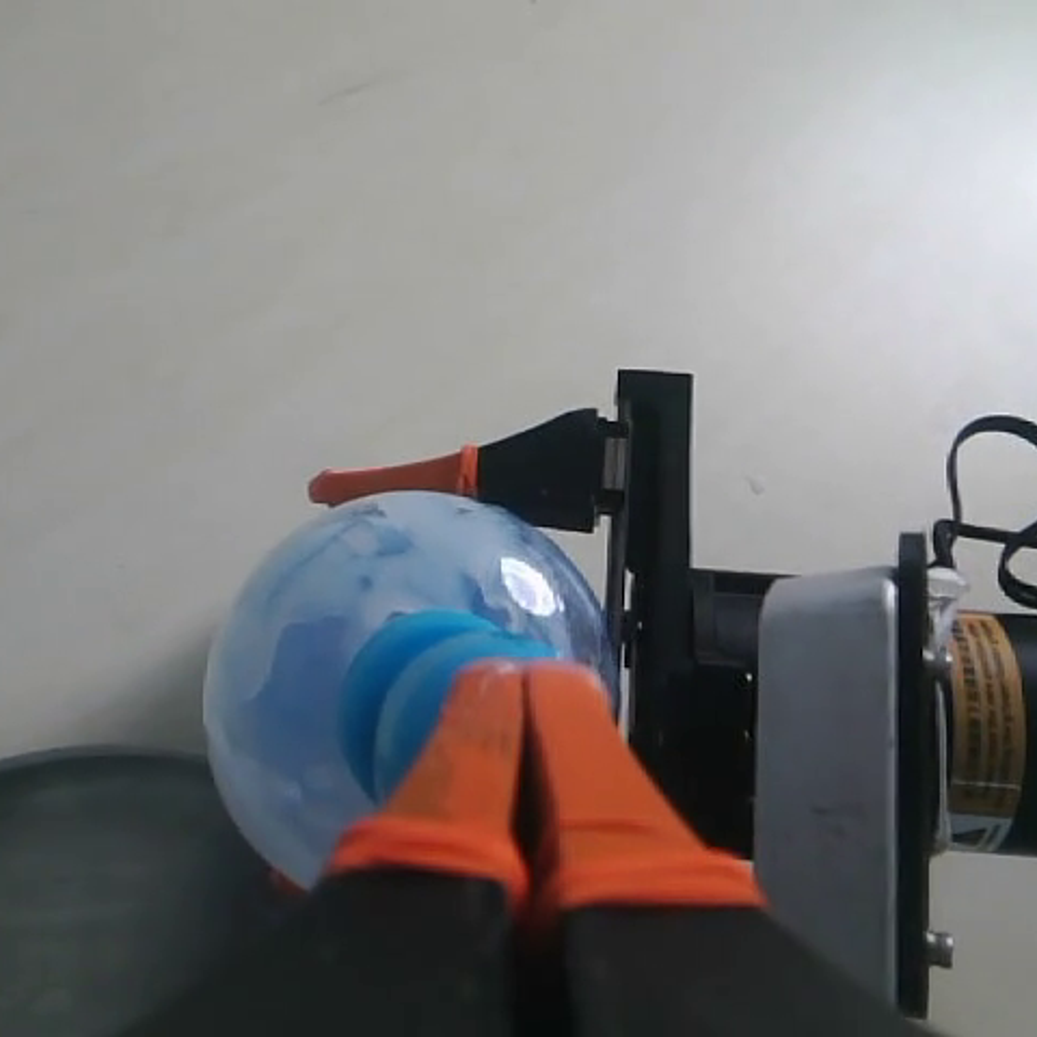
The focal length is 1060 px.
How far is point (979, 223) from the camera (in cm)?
54.4
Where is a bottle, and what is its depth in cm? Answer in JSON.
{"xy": [402, 584], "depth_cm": 21.2}
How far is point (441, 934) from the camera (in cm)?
6.9
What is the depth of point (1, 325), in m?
0.40
